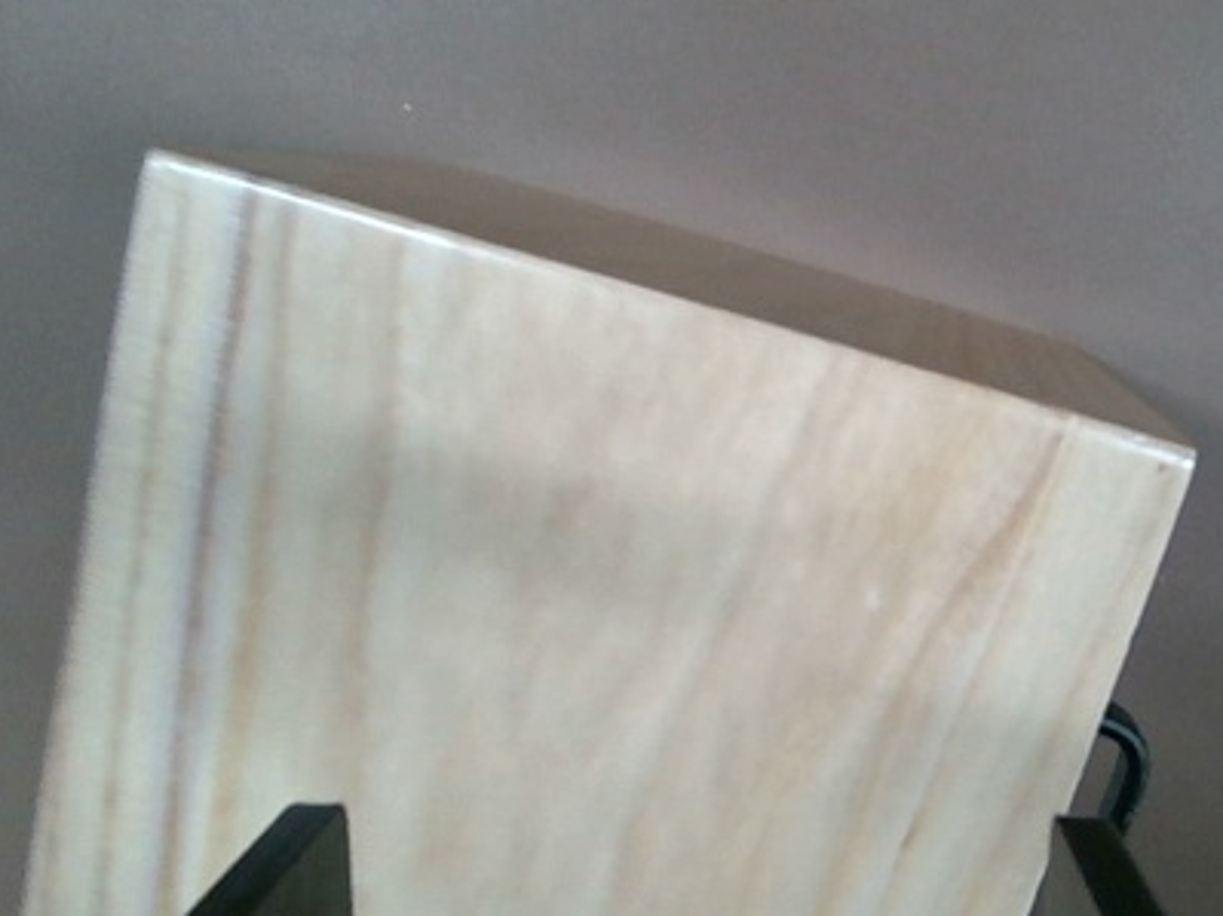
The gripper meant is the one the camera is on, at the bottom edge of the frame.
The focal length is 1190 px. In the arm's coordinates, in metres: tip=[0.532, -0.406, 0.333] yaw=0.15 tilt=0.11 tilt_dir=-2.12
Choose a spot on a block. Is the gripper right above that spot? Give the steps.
Block: pixel (681, 580)
Going straight down, the gripper lands at: (768, 603)
Error right in the image ≈ -0.020 m
Error up in the image ≈ 0.005 m
Image right, in the arm's axes = (cos(yaw), sin(yaw)) = (cos(0.15), sin(0.15)) = (0.989, 0.149)
Image up, in the arm's axes = (-sin(yaw), cos(yaw)) = (-0.149, 0.989)
Move = error right * image right + error up * image up = -0.020 * (0.989, 0.149) + 0.005 * (-0.149, 0.989) = (-0.021, 0.002) m
Target = tip + move = (0.532, -0.406) + (-0.021, 0.002) = (0.511, -0.404) m
Distance to move = sqrt((-0.021)^2 + 0.002^2) = 0.021 m
Lined up (within 0.02 m)? 0.021 >= 0.02, so no
